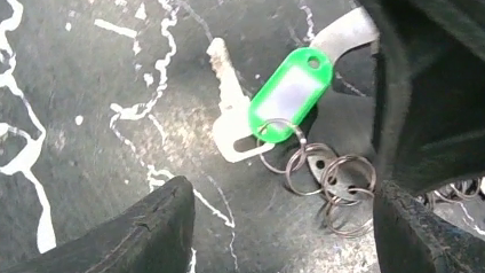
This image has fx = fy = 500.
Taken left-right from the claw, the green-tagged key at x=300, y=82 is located 0.7 cm to the right.
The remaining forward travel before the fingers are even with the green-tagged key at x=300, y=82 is 6.4 cm.
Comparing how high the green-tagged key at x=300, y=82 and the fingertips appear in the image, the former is higher.
